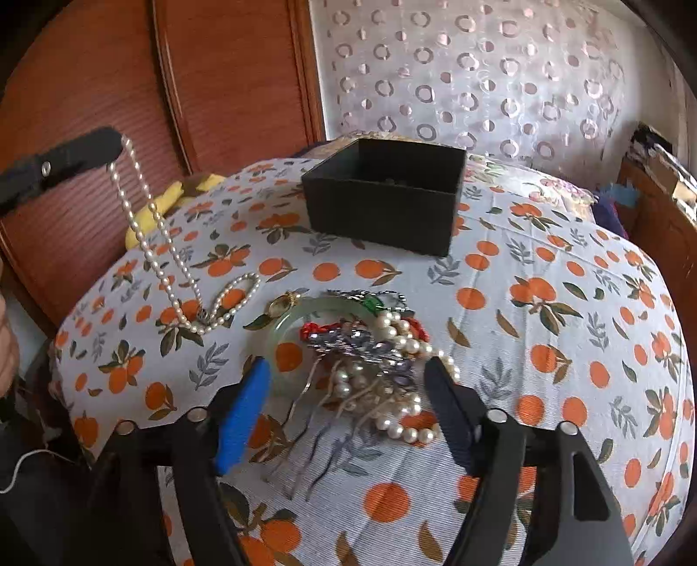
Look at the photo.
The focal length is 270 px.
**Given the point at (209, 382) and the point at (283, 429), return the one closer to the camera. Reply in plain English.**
The point at (283, 429), it seems.

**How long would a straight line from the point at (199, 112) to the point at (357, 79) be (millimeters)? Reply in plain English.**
My estimate is 1563 mm.

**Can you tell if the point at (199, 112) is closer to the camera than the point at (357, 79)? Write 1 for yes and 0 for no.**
1

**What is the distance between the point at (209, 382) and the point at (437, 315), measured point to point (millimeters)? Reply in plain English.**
Just about 153 mm.

